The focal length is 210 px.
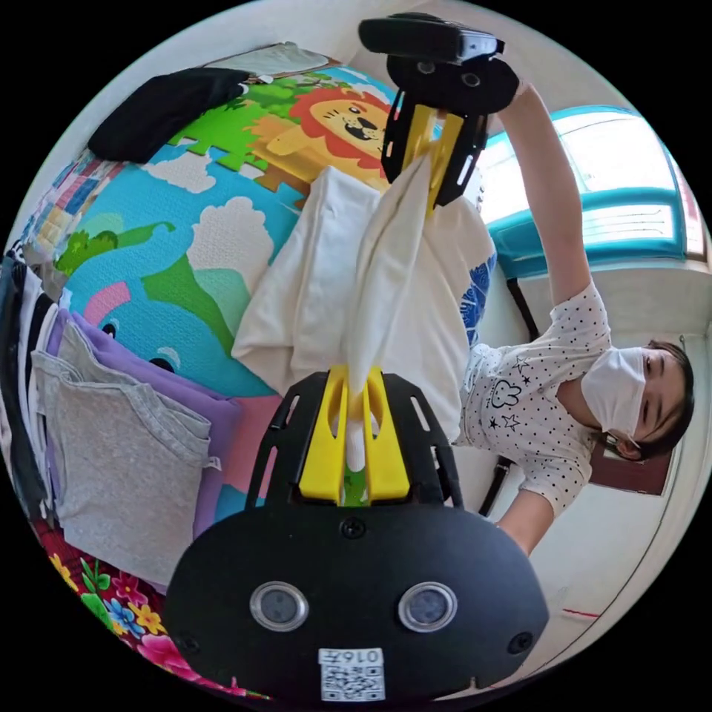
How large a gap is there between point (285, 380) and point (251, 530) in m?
0.243

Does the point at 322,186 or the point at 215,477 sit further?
the point at 322,186

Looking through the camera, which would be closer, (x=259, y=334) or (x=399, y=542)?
(x=399, y=542)

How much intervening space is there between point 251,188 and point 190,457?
440 mm

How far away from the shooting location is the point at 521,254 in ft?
7.014

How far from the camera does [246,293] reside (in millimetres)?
287

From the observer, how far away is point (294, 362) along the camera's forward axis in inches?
10.65

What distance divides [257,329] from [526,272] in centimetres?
358.9

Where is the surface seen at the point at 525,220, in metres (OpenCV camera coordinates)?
(1.933, -1.672, 1.632)

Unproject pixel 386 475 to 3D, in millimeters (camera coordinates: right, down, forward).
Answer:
(9, 38, 65)

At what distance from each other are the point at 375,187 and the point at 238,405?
0.531 m

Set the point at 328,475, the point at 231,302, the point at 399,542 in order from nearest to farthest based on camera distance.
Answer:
1. the point at 399,542
2. the point at 328,475
3. the point at 231,302

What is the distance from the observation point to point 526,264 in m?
2.227

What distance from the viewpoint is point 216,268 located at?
26.1cm

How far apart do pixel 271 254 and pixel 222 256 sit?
0.081m

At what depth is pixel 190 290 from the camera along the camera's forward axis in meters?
0.245

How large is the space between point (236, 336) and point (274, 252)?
15.5 cm

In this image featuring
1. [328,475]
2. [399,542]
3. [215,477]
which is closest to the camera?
[399,542]

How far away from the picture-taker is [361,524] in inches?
1.87

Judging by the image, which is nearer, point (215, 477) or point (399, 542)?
point (399, 542)

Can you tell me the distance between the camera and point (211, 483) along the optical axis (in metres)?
0.223

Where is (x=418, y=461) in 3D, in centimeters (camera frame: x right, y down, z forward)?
(2.1, 3.5, 6.8)

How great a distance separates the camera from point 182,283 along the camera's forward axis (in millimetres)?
237
